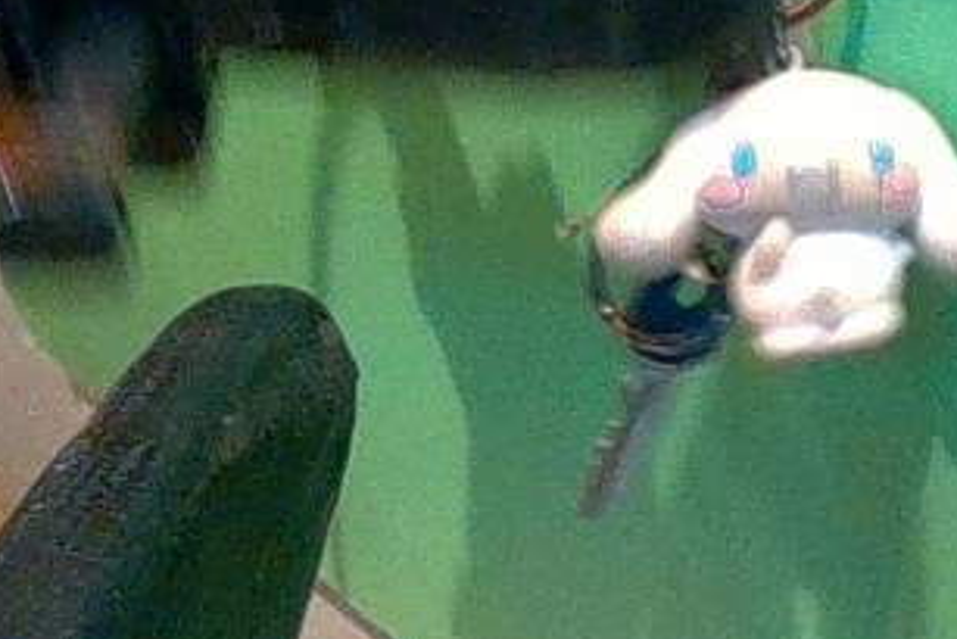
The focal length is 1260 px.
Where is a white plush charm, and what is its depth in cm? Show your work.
Position in the image: (824, 169)
Edges: (702, 113), (897, 332)
Span in the image = √((897 − 702)² + (332 − 113)²) = 293 px
Physical span ≈ 3.5 cm
Depth = focal length × physical span ÷ span in the image = 1260 × 3.5 ÷ 293 = 15.1 cm
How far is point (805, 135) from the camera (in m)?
0.145
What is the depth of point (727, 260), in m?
0.151
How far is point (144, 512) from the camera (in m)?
0.068
